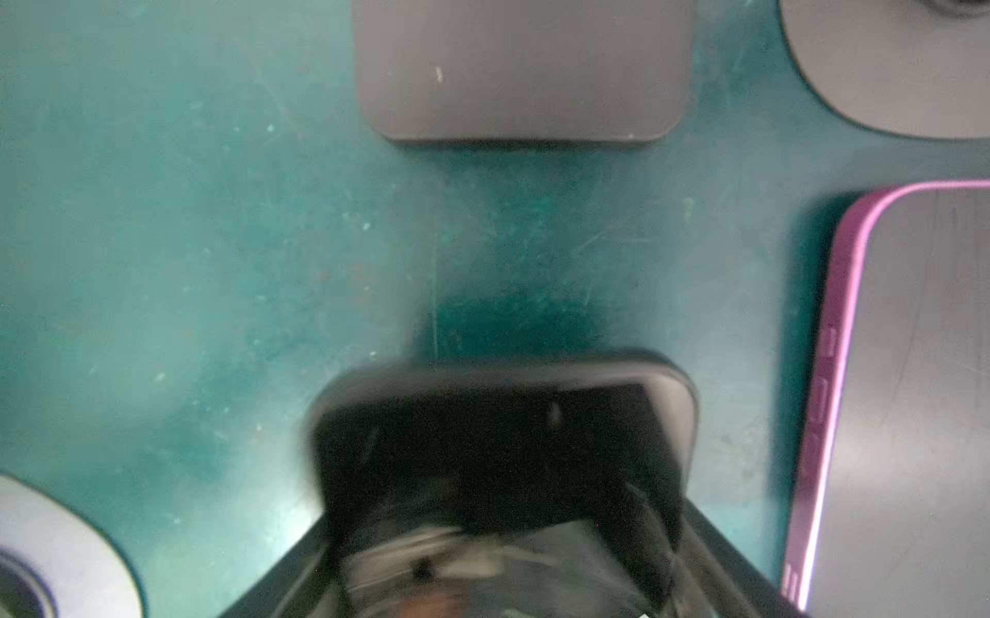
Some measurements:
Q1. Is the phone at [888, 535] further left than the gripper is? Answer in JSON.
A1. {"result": false}

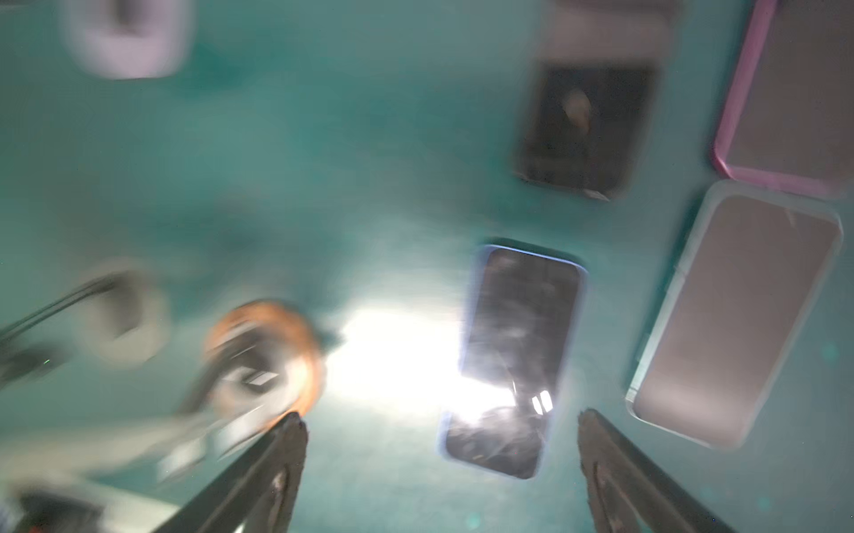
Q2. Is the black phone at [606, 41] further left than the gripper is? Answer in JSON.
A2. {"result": false}

